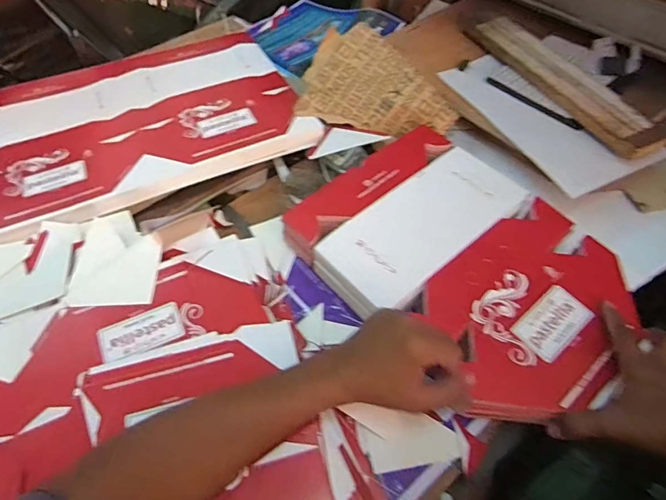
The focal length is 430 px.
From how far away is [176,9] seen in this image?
984mm

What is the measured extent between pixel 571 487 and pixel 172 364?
48.7cm

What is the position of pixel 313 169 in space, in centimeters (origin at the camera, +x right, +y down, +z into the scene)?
(-3.1, -12.5, 67.3)

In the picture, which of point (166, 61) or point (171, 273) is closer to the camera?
point (171, 273)

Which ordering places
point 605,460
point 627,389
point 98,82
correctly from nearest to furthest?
point 627,389, point 605,460, point 98,82

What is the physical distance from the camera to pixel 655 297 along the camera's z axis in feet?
2.15

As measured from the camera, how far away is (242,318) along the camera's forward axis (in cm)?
48.9

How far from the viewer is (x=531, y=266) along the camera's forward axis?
52.0 cm

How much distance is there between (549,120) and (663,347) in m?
0.37

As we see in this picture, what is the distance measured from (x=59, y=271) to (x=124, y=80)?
0.42 metres

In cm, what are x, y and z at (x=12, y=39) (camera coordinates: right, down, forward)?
(-119.3, -78.2, 156.0)

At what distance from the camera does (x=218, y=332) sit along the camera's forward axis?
478 mm

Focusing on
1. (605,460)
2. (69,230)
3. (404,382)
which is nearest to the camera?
(404,382)

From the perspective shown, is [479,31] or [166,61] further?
[166,61]

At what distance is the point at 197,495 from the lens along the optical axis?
364 millimetres

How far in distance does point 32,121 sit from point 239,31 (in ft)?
1.49

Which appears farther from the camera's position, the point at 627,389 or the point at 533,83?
the point at 533,83

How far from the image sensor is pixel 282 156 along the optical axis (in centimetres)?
69.3

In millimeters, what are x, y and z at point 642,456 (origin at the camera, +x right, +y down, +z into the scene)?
(285, 191, 416)

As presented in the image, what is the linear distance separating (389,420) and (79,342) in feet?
1.14

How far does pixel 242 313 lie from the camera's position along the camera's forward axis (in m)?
0.49

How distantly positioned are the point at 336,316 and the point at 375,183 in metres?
0.18

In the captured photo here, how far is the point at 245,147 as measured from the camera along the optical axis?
0.66 meters
